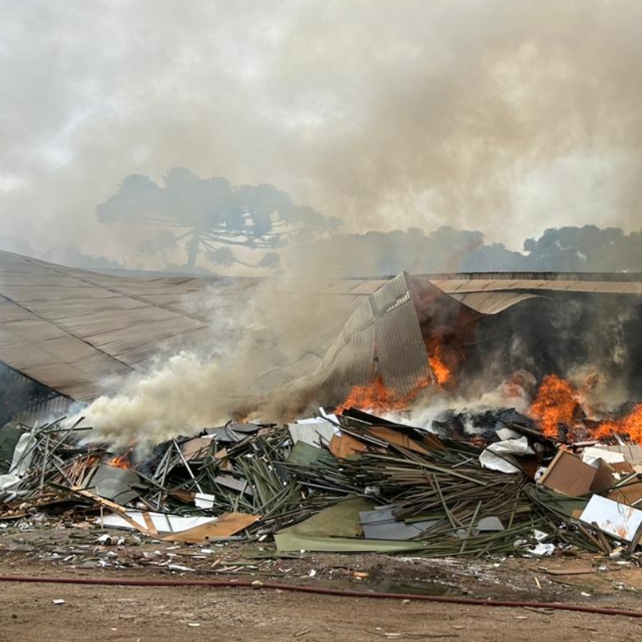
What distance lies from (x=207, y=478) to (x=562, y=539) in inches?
215

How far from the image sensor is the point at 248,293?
2072 cm

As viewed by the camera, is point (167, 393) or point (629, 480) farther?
point (167, 393)

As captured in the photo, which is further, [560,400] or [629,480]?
[560,400]

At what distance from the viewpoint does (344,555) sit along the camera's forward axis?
889 cm

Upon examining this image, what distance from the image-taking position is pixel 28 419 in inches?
663

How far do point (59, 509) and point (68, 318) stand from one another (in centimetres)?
909

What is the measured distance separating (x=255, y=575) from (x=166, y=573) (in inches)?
36.5

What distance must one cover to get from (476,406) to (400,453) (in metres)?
4.49

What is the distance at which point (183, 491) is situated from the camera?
461 inches

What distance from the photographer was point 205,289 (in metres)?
22.1

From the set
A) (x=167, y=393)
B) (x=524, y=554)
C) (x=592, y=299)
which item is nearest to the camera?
(x=524, y=554)

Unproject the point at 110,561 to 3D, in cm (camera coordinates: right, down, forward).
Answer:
(-233, 267, 852)

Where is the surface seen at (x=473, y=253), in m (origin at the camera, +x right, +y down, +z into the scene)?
(7.36, -3.26, 35.43)

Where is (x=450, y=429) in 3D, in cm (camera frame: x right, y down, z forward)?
(238, 199, 1360)

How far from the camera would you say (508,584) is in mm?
7883

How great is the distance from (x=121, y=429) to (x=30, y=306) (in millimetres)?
6841

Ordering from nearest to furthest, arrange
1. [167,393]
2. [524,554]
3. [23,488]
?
[524,554]
[23,488]
[167,393]

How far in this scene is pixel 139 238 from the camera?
39852 mm

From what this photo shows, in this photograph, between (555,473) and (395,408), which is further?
(395,408)

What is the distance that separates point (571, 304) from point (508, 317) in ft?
6.04

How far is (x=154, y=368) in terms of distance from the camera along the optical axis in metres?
17.3

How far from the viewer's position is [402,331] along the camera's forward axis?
15726mm
